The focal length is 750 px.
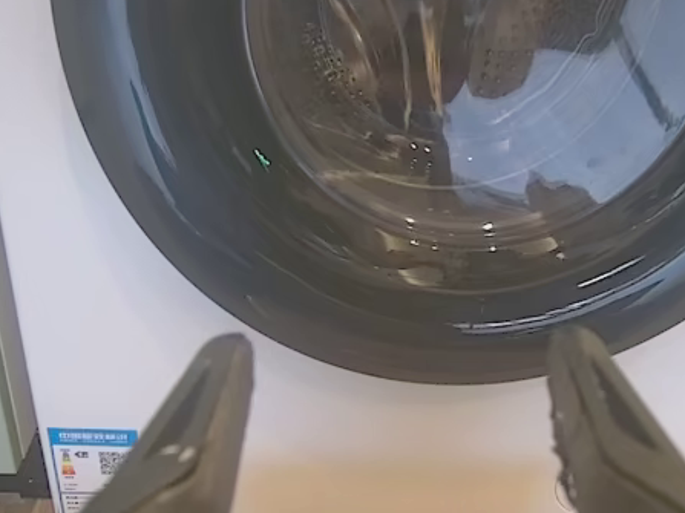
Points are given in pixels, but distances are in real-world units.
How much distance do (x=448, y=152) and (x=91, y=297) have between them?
259 millimetres

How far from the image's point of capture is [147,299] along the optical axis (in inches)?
20.80

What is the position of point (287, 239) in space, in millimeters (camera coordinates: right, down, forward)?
(-35, -11, 489)

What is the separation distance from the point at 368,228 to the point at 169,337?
0.163m

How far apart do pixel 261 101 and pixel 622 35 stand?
231 millimetres

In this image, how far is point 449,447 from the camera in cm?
62.0

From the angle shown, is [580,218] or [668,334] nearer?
[580,218]

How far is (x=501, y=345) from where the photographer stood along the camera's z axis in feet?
1.678

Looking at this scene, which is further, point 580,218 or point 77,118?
point 580,218

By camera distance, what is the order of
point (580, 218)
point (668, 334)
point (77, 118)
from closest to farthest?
1. point (77, 118)
2. point (580, 218)
3. point (668, 334)

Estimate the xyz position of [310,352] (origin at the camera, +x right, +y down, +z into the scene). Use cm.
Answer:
(-2.1, 6.5, 51.5)

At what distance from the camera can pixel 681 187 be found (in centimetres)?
48.0

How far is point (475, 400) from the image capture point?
0.591 m

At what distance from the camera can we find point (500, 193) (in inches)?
20.06

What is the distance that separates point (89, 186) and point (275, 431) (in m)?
0.239

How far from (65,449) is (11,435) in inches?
1.69

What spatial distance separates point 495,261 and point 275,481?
0.894ft

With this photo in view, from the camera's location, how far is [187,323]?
1.770 ft

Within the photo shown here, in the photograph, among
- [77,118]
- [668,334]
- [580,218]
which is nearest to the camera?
[77,118]

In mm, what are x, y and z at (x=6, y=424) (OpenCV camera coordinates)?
(-253, 128, 596)

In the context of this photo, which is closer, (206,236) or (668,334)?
(206,236)

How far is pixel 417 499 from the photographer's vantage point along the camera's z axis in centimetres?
65.4

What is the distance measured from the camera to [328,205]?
0.498 metres
